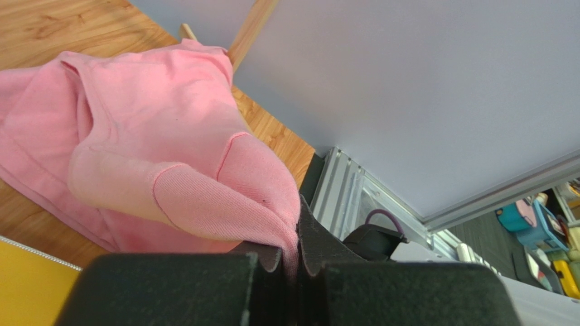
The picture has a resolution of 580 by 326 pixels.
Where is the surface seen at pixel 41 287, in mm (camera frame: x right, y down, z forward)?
(-165, 80, 191)

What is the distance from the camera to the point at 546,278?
2.846 meters

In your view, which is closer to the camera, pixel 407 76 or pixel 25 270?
pixel 25 270

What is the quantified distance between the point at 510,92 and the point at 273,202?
516mm

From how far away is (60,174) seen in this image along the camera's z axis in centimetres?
30.7

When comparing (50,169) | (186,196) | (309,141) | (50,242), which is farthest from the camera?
(309,141)

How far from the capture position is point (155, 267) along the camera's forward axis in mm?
33

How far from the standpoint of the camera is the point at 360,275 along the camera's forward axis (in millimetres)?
33

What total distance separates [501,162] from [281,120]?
0.433 metres

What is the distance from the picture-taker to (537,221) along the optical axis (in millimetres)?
3084

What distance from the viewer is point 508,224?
3113 millimetres

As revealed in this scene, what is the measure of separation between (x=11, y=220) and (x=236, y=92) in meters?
0.370

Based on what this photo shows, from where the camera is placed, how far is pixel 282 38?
51.6 centimetres

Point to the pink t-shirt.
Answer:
(157, 135)

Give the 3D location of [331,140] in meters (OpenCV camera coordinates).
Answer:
(0.080, -0.055, 0.636)

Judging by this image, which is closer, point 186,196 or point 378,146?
point 186,196

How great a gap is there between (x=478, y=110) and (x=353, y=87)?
214mm

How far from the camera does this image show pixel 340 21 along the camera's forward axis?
1.545 feet
